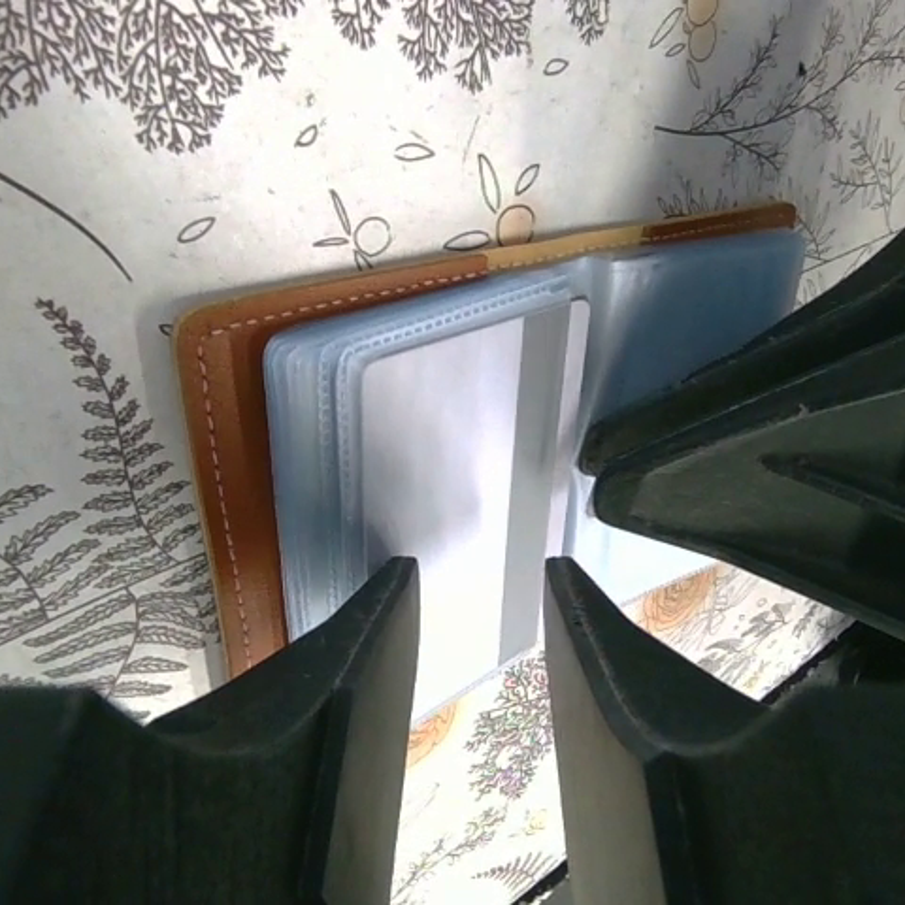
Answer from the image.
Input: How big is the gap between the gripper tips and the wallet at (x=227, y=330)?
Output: Around 2.4 in
